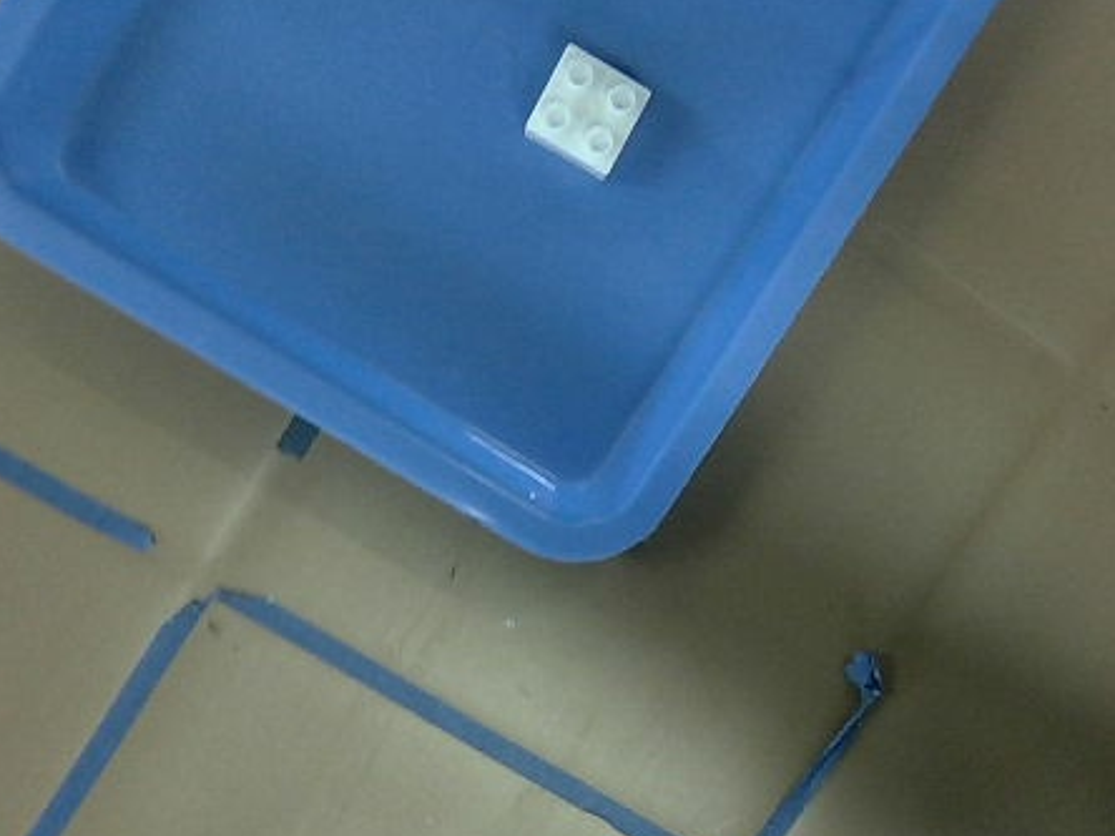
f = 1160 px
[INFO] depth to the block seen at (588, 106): 39.7 centimetres
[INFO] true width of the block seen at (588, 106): 3.2 centimetres
